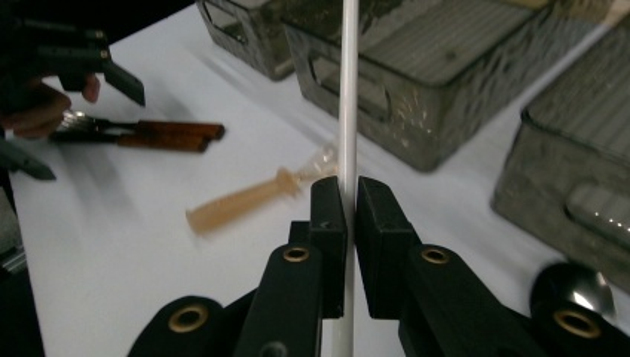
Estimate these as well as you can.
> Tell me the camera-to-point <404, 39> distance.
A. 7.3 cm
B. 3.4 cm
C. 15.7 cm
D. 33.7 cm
D. 33.7 cm
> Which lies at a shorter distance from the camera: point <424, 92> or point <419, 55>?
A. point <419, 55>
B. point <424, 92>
B. point <424, 92>
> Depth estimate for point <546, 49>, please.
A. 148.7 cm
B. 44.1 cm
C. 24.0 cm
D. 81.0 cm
C. 24.0 cm
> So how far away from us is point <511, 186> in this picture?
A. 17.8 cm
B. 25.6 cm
A. 17.8 cm
